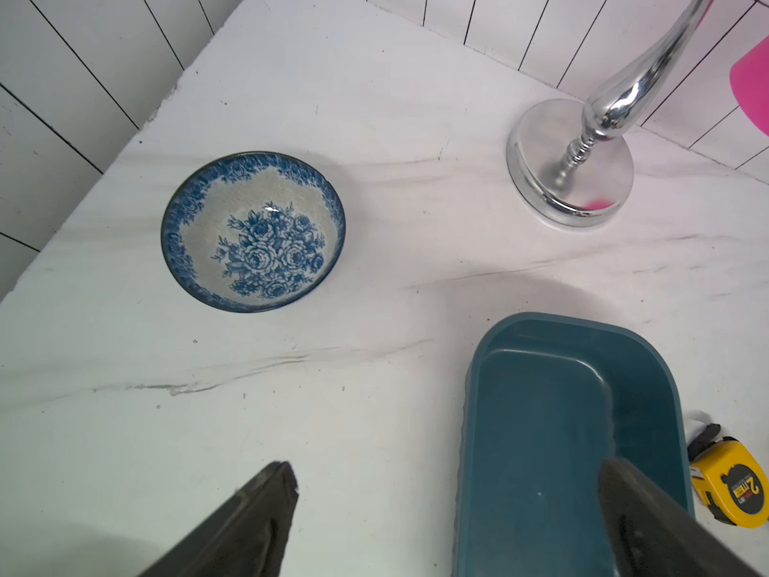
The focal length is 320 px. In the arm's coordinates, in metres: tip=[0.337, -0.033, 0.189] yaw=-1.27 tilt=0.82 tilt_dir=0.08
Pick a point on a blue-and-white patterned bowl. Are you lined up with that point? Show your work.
Blue-and-white patterned bowl: pixel (253, 221)
Where the gripper would land, going straight down: (385, 431)
Offset right in the picture ≈ -0.121 m
Offset up in the picture ≈ 0.161 m
Picture right, in the arm's axes = (cos(yaw), sin(yaw)) = (cos(-1.27), sin(-1.27)) = (0.296, -0.955)
Picture up, in the arm's axes = (-sin(yaw), cos(yaw)) = (0.955, 0.296)
Move = offset right × picture right + offset up × picture up = -0.121 × (0.296, -0.955) + 0.161 × (0.955, 0.296) = (0.118, 0.163) m
New position = tip + move = (0.337, -0.033) + (0.118, 0.163) = (0.455, 0.130) m
Distance to move = √(0.118² + 0.163²) = 0.201 m
Lined up (within 0.02 m)? 0.201 ≥ 0.02, so no
